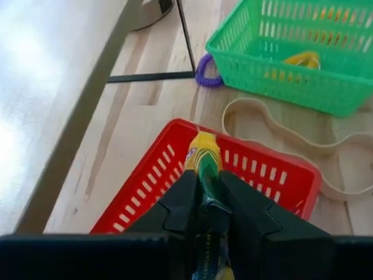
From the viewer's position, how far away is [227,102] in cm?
22.4

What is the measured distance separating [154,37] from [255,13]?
113 millimetres

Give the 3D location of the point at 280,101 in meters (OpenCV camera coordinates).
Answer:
(0.080, -0.033, 0.216)

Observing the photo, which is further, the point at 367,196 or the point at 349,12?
the point at 349,12

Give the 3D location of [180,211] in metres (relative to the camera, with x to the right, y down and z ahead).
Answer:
(-0.002, 0.020, 0.069)

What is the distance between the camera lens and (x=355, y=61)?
0.231 metres

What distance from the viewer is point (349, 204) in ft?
0.551

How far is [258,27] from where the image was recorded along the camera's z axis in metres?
0.273

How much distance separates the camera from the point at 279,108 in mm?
213

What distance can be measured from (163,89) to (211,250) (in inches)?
7.25

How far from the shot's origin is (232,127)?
0.211 meters

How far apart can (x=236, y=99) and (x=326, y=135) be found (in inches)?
3.09

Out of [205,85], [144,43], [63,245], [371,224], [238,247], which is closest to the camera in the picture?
[63,245]

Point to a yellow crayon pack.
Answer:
(201, 154)

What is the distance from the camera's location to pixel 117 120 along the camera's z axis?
0.236 metres

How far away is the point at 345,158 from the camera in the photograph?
18.3 centimetres

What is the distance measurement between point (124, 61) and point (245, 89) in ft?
0.444

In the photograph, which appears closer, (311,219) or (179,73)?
(311,219)
